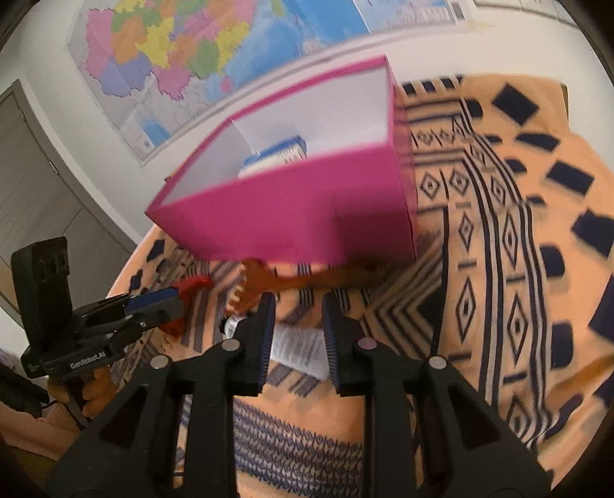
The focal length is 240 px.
Checking the point at (367, 330) against the point at (268, 279), the one with less depth is the point at (367, 330).
The segment joining the point at (127, 320) and the point at (142, 201) has a length of 38.1 inches.
Straight-line distance, the point at (461, 254) to the point at (367, 330): 3.5 inches.
Along the camera's viewing axis, the point at (461, 254) is 5.7 inches out.
The actual distance between the point at (241, 205) and the point at (235, 353) is close to 4.7 inches.
The distance from the camera to the point at (127, 320) exceeds that to the point at (235, 353) by 2.6 inches.
The point at (241, 205) is at a depth of 6.8 inches.
